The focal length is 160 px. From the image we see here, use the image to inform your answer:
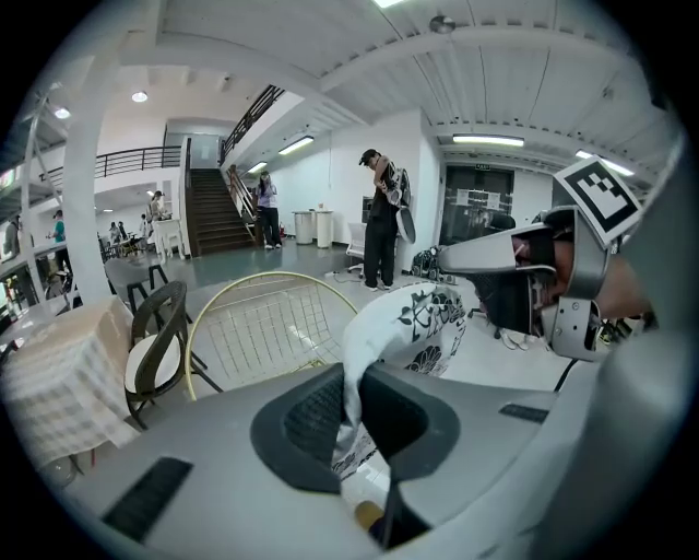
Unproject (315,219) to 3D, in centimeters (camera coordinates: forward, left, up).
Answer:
(358.2, 73.7, 131.1)

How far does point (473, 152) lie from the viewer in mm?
2674

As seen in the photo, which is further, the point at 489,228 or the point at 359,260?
the point at 359,260

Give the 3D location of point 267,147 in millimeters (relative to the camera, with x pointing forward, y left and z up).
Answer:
(3292, 2040, 3298)

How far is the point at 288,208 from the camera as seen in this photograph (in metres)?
4.310

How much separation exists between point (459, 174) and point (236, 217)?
19.429ft

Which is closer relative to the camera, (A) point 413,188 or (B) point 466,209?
(A) point 413,188

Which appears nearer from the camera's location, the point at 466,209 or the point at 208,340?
the point at 208,340

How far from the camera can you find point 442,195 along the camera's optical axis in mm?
3850

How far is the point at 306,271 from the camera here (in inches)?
90.23

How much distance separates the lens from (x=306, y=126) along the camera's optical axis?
2.580 metres

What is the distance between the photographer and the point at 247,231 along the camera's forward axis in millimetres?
3340

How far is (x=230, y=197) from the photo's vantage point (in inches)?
150.59

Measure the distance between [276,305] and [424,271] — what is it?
2.240 m

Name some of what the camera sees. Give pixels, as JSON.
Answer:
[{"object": "fabric", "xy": [422, 317]}, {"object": "gold chair", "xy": [263, 327]}]

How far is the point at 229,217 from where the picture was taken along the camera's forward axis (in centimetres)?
339.1

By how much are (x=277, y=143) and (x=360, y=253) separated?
3598mm

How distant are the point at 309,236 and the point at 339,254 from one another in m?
1.253
